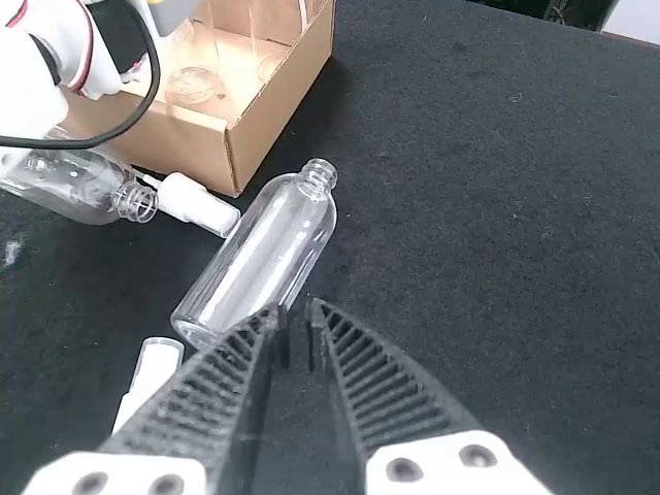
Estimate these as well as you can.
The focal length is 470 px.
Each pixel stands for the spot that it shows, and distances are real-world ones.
The segment joining the point at 258,45 and the point at 582,166 has a length of 27.7 cm.
The Euclidean distance from the point at 431,203 to the point at 364,22 measures 20.9 cm.
In terms of distance to the camera, between the point at 582,166 and the point at 364,22 the larger belongs to the point at 364,22.
Between the point at 431,203 and the point at 85,361, the one that lies farther from the camera is the point at 431,203.
Out of the point at 652,73 and the point at 595,183, the one further from the camera is the point at 652,73.
The photo places the point at 258,45 at a depth of 40.8 cm.
